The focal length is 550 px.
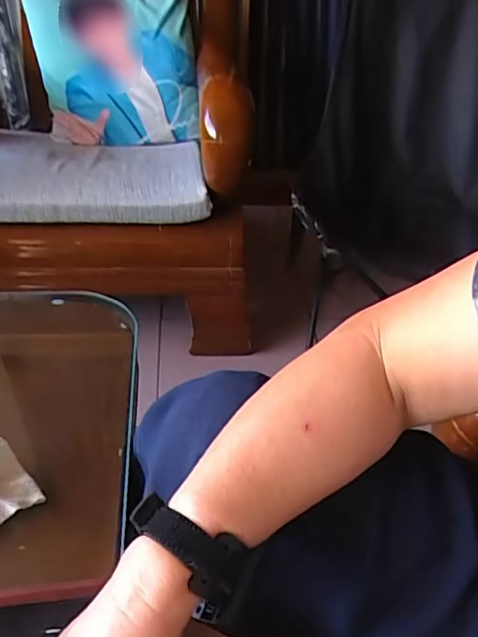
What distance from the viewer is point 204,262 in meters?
1.26

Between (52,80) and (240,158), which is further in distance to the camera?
(52,80)

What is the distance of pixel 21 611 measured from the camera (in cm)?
36.7

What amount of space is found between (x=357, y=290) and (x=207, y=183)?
20.10 inches

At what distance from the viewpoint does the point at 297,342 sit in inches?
54.76

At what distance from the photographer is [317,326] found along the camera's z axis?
1393 mm

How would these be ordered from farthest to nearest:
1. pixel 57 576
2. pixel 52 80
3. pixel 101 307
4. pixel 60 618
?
pixel 52 80, pixel 101 307, pixel 57 576, pixel 60 618

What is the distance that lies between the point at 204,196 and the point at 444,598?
975 millimetres

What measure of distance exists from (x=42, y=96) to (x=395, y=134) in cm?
86.0

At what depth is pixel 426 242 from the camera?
1.31 m

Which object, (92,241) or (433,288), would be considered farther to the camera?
(92,241)

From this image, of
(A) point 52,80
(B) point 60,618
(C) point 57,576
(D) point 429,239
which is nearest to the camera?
(B) point 60,618

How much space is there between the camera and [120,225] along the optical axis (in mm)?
1205

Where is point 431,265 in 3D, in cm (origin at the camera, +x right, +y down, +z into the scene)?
(43.9, -10.7, 129.6)

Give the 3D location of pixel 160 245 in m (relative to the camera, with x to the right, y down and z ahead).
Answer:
(-0.167, -0.141, 1.230)

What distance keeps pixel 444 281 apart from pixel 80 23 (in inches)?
50.99

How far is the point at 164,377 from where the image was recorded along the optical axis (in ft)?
4.30

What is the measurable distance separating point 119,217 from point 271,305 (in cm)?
39.8

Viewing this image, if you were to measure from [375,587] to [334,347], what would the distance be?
0.581 feet

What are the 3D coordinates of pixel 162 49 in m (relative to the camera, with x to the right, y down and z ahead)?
(-0.177, -0.605, 1.456)

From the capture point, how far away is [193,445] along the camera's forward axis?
0.38 m

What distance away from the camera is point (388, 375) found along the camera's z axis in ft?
1.08
